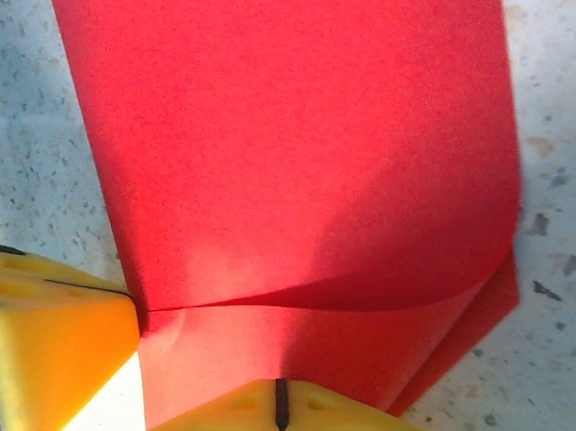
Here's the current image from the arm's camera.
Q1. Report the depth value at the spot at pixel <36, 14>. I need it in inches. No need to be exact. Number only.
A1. 5

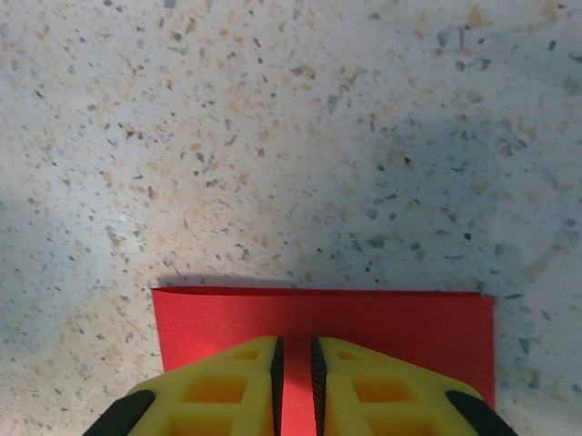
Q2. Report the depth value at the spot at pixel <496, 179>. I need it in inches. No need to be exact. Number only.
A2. 3

